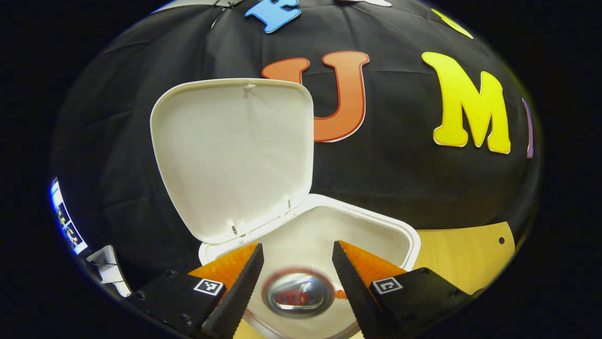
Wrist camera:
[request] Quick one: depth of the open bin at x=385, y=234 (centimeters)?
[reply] 17.1 centimeters.
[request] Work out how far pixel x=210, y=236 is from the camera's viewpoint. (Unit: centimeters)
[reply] 15.5 centimeters.
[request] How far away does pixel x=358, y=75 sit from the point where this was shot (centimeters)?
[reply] 34.8 centimeters.
